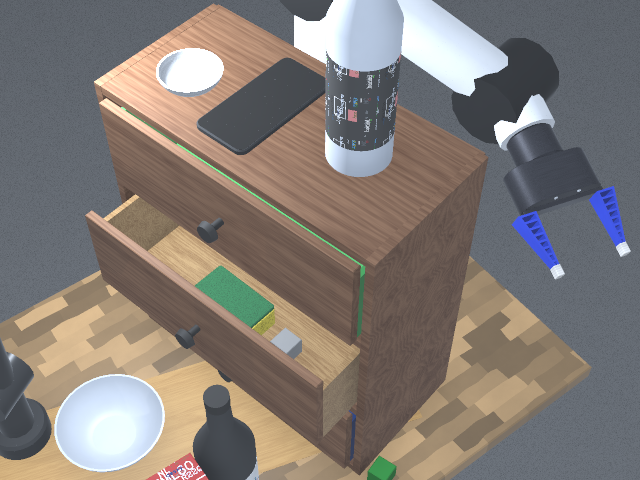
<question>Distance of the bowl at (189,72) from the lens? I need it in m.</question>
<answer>1.16 meters</answer>
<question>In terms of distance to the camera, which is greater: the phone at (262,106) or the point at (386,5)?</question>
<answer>the phone at (262,106)</answer>
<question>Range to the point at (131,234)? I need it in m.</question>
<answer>1.33 meters</answer>
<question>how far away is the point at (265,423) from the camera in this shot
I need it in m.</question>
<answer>1.39 meters</answer>
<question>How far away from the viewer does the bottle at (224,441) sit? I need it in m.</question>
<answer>1.12 meters</answer>
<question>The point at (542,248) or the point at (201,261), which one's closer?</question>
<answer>the point at (542,248)</answer>
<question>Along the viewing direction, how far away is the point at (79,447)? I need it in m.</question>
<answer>1.35 meters</answer>
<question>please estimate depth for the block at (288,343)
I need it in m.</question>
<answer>1.24 meters</answer>
